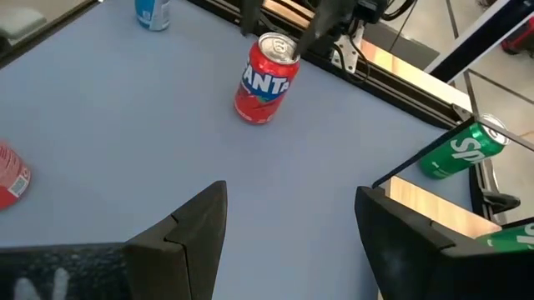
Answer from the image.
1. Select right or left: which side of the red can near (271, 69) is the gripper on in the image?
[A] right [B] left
[A]
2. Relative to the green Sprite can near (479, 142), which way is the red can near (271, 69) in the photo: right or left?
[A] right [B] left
[B]
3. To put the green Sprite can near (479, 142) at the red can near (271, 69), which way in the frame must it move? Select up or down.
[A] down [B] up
[B]
